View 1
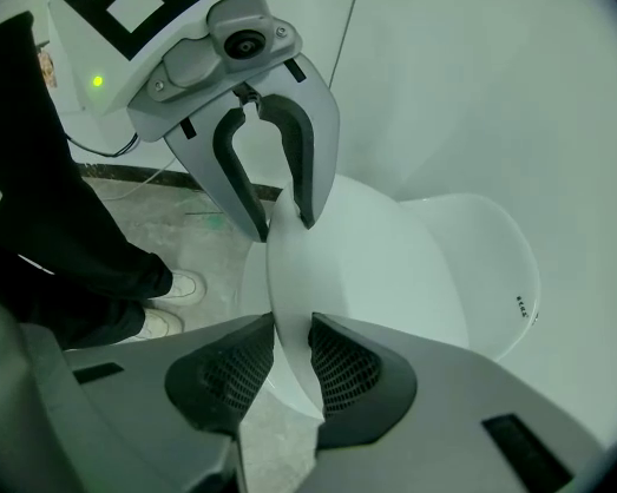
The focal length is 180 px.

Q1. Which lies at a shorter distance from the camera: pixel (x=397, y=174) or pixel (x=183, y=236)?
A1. pixel (x=183, y=236)

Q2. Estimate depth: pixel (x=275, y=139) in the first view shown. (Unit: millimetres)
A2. 552 mm

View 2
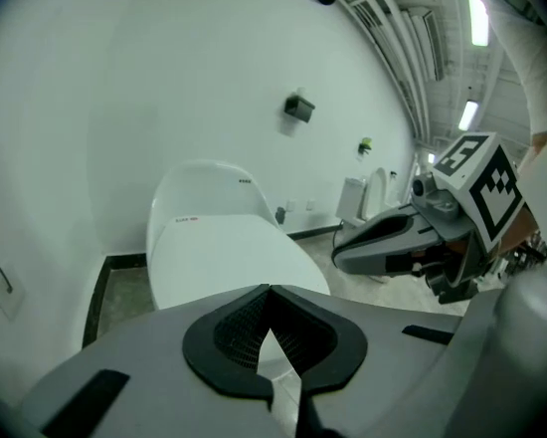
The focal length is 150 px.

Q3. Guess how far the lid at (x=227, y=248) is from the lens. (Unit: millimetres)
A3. 357 mm

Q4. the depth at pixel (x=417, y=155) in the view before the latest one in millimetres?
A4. 686 mm

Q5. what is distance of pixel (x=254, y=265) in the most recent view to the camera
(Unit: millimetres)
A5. 334 mm

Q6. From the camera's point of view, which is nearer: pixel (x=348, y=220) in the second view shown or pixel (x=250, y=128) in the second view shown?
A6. pixel (x=250, y=128) in the second view shown

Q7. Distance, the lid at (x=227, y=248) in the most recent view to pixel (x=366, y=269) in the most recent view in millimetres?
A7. 304 mm

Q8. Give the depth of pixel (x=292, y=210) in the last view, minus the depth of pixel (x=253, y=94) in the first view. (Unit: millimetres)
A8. 1177 mm

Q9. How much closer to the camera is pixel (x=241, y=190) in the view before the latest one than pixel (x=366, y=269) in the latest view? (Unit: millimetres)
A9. 25 mm

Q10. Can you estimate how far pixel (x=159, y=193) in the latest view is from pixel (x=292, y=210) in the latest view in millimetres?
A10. 1020 mm

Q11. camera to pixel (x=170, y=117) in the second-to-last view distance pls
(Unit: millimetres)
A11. 64 mm

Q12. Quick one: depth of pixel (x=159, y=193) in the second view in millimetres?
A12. 358 mm

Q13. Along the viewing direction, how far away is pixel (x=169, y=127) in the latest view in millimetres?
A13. 542 mm

